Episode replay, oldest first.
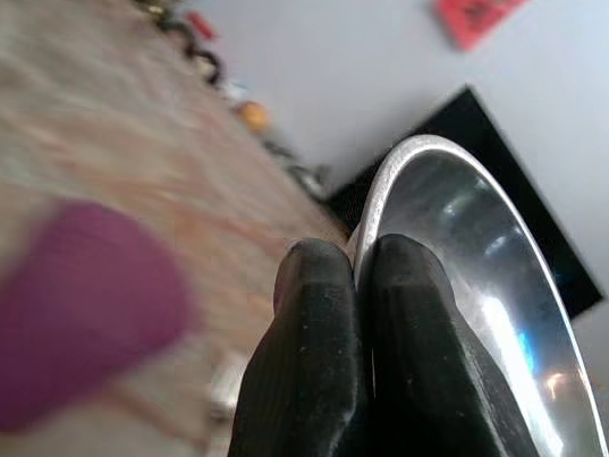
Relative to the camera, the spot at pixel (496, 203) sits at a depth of 19.0 centimetres.
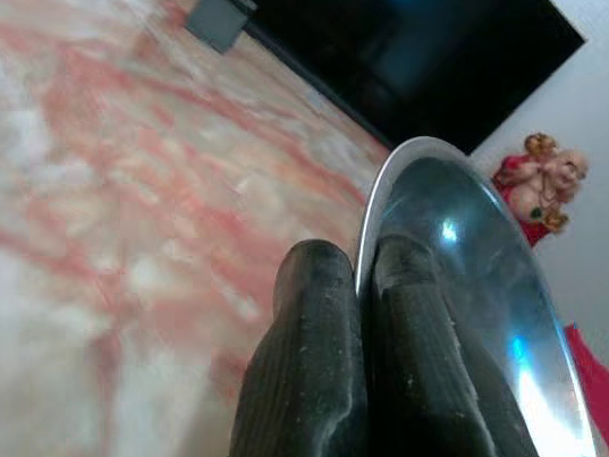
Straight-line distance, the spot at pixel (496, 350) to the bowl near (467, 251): 4.9 centimetres.
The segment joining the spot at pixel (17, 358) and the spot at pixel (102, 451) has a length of 4.9 centimetres.
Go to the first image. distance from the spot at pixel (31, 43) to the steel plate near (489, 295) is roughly 47.0 centimetres
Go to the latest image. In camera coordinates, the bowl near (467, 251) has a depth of 20.0 centimetres.
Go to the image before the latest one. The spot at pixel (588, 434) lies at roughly 20.1 centimetres from the camera.
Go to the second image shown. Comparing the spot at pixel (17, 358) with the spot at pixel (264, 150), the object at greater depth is the spot at pixel (264, 150).
